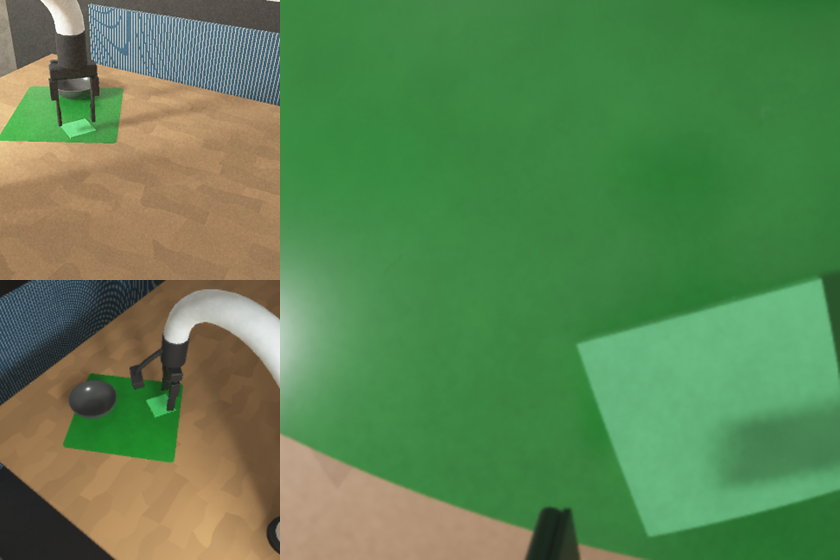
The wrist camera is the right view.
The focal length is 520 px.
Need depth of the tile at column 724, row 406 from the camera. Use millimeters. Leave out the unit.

137

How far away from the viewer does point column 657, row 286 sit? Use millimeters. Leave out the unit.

139

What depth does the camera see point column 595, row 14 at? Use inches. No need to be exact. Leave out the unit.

5

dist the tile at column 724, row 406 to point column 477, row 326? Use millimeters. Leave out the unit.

76

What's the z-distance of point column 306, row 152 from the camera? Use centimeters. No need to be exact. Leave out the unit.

16

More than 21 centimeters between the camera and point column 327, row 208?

nope

